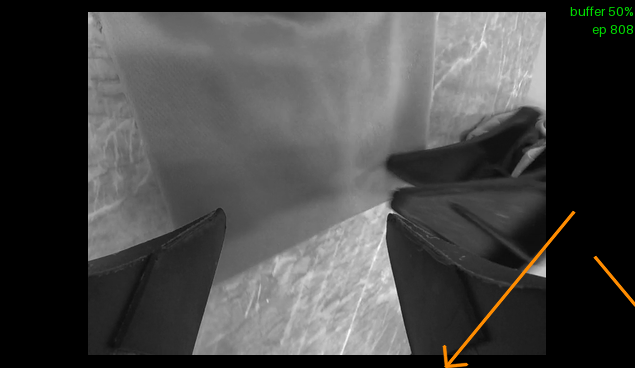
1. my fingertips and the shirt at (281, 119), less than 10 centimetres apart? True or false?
True.
